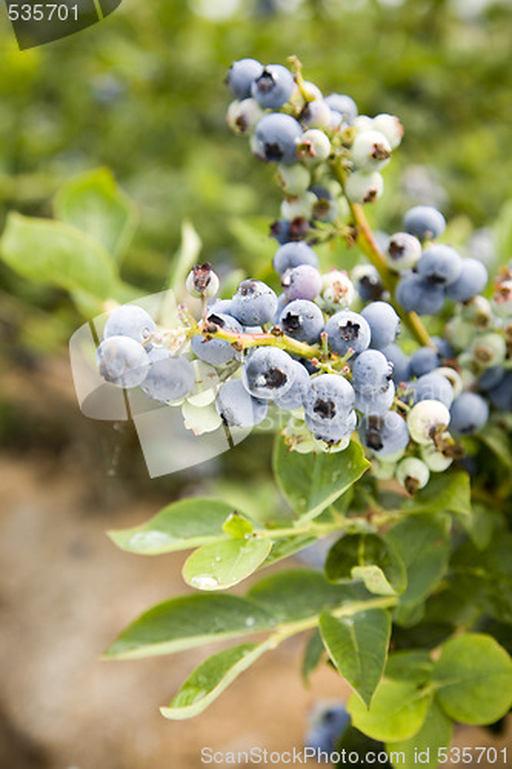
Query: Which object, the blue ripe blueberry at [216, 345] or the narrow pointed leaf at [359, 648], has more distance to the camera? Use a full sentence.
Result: Of the blue ripe blueberry at [216, 345] and the narrow pointed leaf at [359, 648], the camera is farther from the narrow pointed leaf.
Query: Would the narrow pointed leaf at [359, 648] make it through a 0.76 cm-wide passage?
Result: nope
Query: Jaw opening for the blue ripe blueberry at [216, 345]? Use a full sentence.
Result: The blue ripe blueberry at [216, 345] is roughly 1.3 cm across.
